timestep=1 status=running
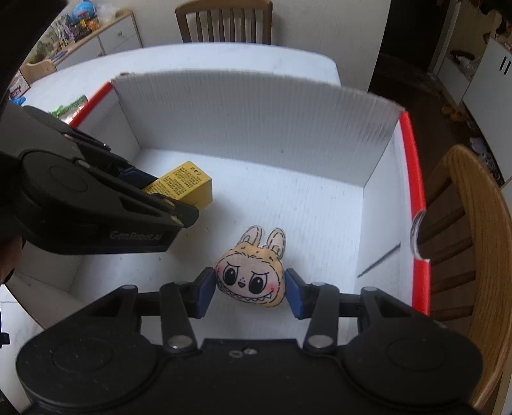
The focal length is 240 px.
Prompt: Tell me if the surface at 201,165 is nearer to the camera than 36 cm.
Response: yep

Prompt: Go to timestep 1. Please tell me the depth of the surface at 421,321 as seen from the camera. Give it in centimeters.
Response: 5.7 cm

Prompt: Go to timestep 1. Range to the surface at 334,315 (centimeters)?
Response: 7.0 cm

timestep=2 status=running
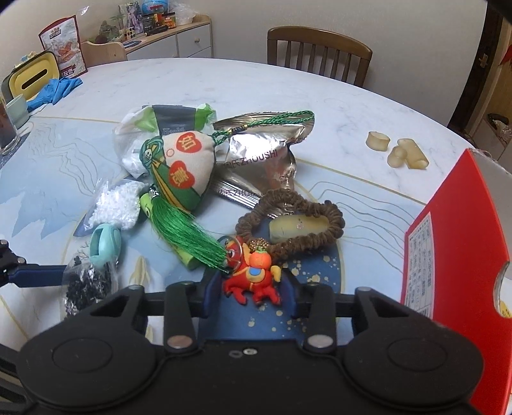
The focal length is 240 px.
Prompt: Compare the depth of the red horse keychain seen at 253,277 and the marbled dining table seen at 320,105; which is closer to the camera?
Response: the red horse keychain

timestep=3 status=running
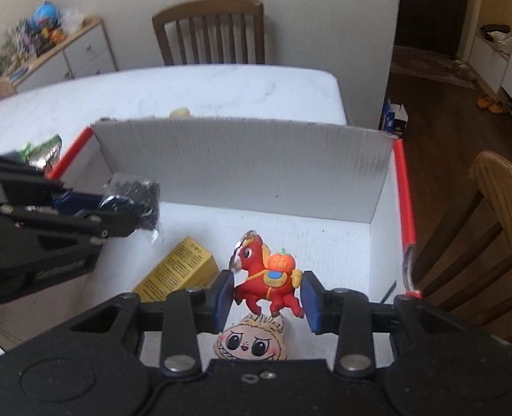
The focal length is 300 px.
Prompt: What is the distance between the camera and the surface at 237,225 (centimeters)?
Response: 29.0 cm

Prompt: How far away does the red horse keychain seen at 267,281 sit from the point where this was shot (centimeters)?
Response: 13.8 cm

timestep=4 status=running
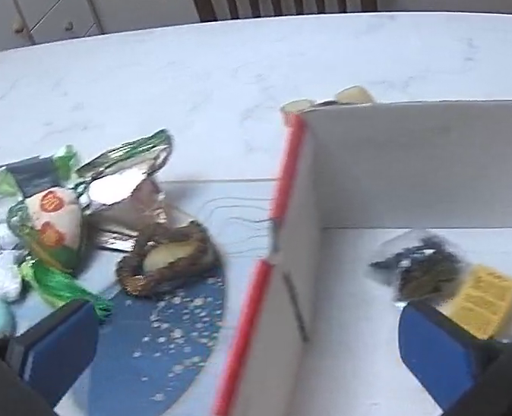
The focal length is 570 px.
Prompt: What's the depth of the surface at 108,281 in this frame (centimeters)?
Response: 43.0 cm

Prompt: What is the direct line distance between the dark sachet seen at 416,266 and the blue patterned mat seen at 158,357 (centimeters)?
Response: 18.1 cm

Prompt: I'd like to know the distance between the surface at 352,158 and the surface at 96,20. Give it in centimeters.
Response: 129.8 cm

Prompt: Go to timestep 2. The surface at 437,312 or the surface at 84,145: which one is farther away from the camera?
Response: the surface at 84,145

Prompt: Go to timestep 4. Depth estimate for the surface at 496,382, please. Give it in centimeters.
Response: 7.8 cm

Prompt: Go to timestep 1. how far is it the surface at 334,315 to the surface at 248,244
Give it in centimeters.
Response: 8.3 cm

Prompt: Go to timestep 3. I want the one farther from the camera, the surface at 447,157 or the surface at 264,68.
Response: the surface at 447,157

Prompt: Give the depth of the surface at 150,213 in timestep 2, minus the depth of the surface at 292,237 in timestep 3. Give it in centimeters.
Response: -9.1 cm

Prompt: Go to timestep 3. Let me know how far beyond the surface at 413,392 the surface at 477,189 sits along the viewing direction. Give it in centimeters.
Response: 29.8 cm

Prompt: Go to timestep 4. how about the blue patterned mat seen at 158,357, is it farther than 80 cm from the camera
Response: nope

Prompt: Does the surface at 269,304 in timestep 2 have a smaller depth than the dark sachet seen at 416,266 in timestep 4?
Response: yep

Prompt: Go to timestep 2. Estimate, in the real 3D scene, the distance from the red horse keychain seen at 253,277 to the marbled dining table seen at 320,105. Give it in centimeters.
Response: 30.0 cm

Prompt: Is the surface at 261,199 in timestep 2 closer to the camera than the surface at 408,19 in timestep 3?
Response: yep

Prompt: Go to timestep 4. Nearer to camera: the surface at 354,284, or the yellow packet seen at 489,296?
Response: the yellow packet seen at 489,296

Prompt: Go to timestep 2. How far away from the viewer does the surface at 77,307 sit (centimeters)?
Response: 11.9 cm

